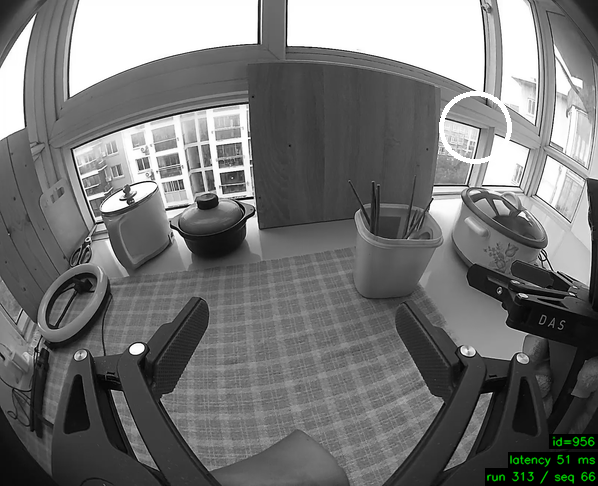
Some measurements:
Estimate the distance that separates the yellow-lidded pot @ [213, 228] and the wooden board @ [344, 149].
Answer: ~36.0 cm
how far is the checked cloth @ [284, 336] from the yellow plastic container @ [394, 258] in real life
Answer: ~21.0 cm
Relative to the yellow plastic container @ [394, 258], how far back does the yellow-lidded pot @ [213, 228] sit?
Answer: ~11.9 cm
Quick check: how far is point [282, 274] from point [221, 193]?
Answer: ~35.6 cm
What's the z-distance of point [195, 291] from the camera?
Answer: ~40.8 cm
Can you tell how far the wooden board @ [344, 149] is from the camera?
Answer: ~53.8 cm
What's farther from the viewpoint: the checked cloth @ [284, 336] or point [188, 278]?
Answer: Point [188, 278]
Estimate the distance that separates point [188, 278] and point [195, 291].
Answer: ~4.5 cm
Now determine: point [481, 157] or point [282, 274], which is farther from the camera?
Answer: Point [481, 157]
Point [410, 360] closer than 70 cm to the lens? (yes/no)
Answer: Yes
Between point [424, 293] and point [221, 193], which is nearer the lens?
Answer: Point [424, 293]
